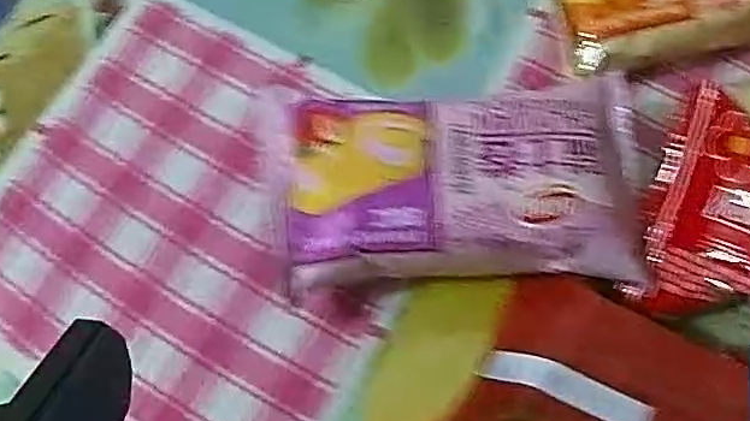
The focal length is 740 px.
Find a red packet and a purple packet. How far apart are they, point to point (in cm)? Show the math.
Red packet: at (743, 215), depth ≈ 18.7 cm
Purple packet: at (509, 183), depth ≈ 19.0 cm
Difference across the image ≈ 6.5 cm
Depth difference = 19.0 − 18.7 = 0.3 cm
Distance = √(difference across the image² + depth difference²) = √(6.5² + 0.3²) = 6.5 cm
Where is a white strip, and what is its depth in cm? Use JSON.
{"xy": [576, 390], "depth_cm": 17.5}
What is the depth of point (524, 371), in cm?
17.9
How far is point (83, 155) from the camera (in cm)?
21.8
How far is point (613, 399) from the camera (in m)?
0.17
